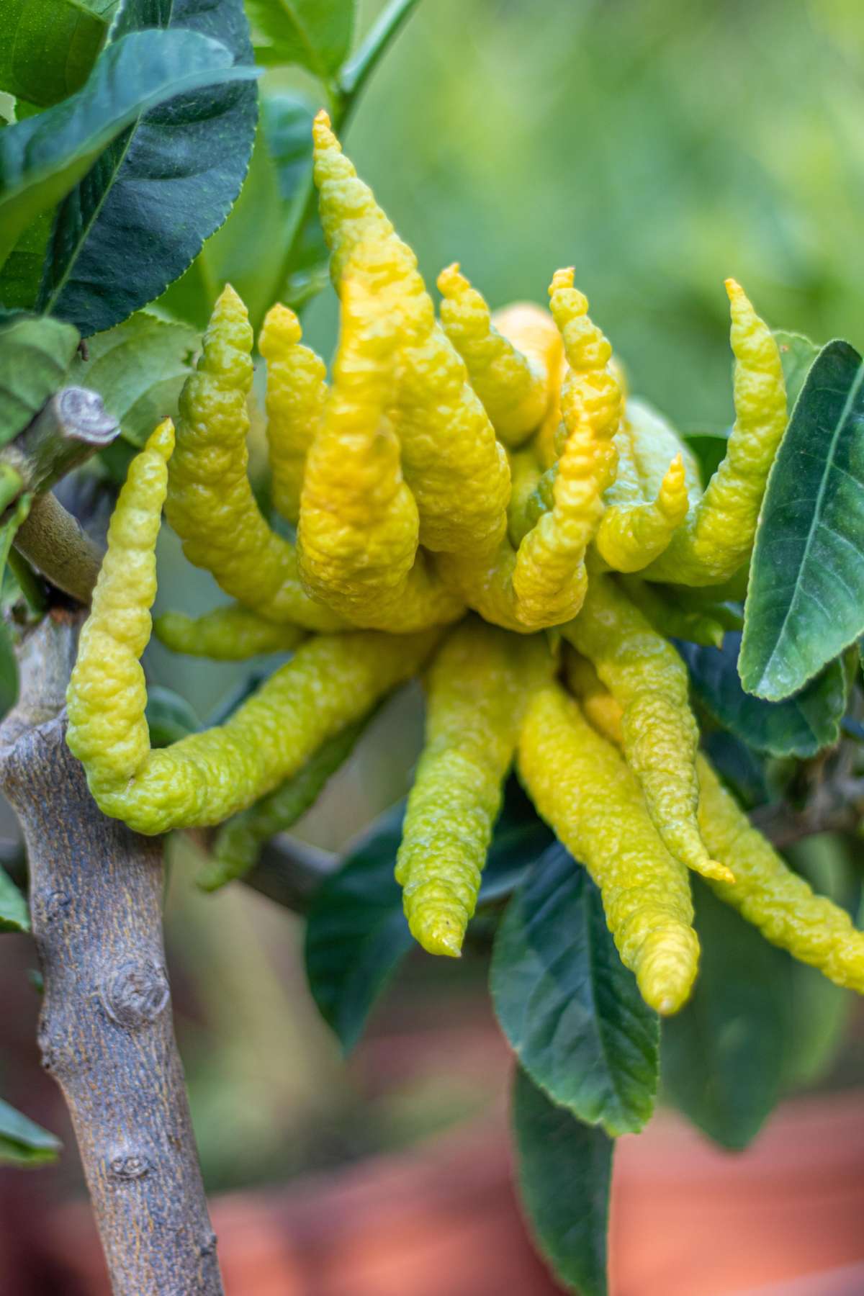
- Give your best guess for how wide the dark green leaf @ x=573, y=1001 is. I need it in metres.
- I'd put it at 0.025 m.
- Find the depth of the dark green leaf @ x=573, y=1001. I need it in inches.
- I'd estimate 12.2 in.
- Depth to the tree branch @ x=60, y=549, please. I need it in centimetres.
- Estimated at 26.4 cm.
